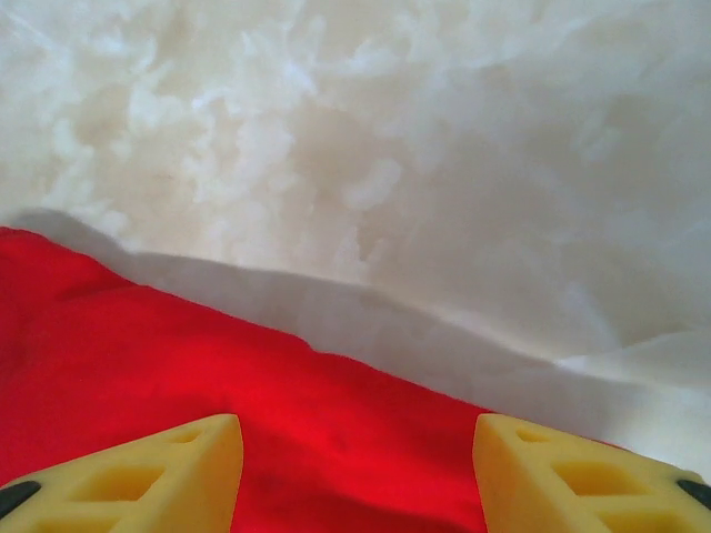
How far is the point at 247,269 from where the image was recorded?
18.6 centimetres

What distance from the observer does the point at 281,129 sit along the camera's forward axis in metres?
0.192

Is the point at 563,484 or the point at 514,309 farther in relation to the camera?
the point at 514,309

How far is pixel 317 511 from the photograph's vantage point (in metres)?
0.158

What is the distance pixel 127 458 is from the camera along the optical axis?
7.1 centimetres

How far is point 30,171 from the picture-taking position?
0.233 metres

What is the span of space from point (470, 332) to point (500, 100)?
89 millimetres

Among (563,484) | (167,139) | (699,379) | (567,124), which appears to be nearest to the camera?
(563,484)

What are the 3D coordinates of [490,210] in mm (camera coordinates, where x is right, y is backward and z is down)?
(50, -162, -23)

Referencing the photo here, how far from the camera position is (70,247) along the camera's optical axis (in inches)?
8.53

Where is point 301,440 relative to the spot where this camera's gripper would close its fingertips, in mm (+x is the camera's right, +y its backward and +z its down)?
(-21, -68, 27)

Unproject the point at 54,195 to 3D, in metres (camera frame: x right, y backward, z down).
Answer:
(-0.156, -0.225, -0.039)

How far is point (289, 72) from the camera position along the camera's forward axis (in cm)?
19.6

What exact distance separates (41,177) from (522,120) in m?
0.239

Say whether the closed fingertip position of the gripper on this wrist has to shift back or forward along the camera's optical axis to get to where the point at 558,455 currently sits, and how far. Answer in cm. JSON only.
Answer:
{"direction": "back", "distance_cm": 2.2}

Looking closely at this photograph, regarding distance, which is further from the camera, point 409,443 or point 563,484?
point 409,443

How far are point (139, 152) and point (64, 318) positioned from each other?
8.5 cm

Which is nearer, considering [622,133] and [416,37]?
[622,133]

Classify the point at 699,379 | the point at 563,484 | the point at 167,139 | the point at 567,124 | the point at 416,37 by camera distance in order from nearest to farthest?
1. the point at 563,484
2. the point at 699,379
3. the point at 567,124
4. the point at 416,37
5. the point at 167,139

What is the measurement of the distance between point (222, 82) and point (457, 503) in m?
0.202

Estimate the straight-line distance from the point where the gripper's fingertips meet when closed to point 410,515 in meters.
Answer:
0.074

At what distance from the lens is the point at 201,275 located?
0.192 metres

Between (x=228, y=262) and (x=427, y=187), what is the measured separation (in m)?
0.090

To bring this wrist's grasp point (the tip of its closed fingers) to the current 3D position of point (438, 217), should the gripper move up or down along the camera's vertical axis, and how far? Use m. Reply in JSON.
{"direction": "up", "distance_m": 0.056}

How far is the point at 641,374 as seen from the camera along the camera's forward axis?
140 millimetres

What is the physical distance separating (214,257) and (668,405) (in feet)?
0.580

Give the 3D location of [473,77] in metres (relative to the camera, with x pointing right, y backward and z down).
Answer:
(0.047, -0.171, -0.077)
